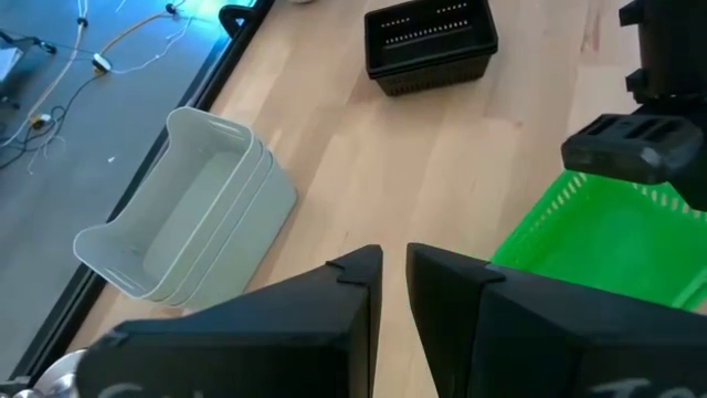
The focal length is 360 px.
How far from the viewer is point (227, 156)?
1.663ft

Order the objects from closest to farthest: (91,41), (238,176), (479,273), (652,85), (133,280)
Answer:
(479,273)
(652,85)
(238,176)
(133,280)
(91,41)

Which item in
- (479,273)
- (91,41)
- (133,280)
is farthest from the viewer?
(91,41)

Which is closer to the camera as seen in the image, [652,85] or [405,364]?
[652,85]

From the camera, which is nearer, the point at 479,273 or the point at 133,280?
the point at 479,273

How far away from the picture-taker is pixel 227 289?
1.296ft

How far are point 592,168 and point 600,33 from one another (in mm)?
374

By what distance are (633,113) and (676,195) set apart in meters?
0.16

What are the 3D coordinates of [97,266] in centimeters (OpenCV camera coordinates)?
(-27.4, 6.9, 37.5)

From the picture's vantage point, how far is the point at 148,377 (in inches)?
1.57

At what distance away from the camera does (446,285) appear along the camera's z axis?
7.5 centimetres

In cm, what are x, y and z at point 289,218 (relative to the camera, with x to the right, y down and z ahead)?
(-8.6, 2.1, 46.4)

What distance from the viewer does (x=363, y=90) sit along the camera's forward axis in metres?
0.53

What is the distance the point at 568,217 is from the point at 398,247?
178 millimetres

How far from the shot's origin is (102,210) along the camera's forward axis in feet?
5.08

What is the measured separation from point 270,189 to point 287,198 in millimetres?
44

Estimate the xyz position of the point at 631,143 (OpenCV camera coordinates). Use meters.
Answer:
(0.156, -0.033, 0.201)

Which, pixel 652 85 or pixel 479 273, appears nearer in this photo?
pixel 479 273

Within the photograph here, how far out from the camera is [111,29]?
209.7 centimetres

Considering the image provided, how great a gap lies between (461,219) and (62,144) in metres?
2.15

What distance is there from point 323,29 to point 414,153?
0.30 m

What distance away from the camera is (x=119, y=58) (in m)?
1.98

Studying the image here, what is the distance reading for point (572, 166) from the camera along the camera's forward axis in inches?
9.17
